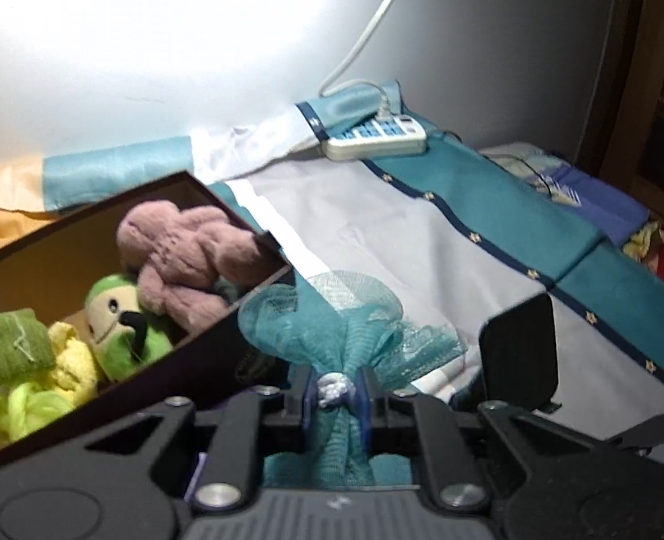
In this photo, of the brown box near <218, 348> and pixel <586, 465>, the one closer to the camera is pixel <586, 465>.
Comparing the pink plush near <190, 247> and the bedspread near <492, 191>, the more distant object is the bedspread.
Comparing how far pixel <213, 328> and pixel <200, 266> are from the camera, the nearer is pixel <213, 328>.
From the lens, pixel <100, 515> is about 4.7 cm away.
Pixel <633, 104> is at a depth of 118.2 cm.
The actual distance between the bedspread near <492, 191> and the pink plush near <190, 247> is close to 44.3 cm.
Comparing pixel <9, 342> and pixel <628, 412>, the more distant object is pixel <628, 412>.
